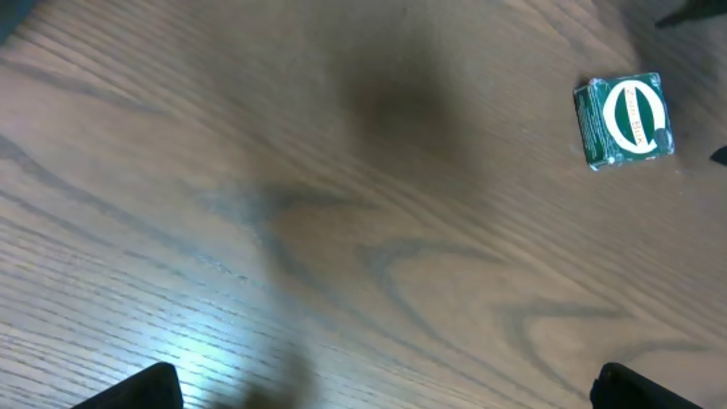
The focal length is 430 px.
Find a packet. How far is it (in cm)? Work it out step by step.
Position in the image: (624, 122)
Edge pixels: (580, 126), (665, 109)
Size in the image = √((665 − 580)² + (126 − 109)²) = 87 px
Actual size ≈ 6.6 cm
Distance from the camera = focal length × actual size ÷ size in the image = 430 × 6.6 ÷ 87 = 32.6 cm
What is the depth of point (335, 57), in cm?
28.8
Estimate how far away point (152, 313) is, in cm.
25.0
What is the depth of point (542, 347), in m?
0.315
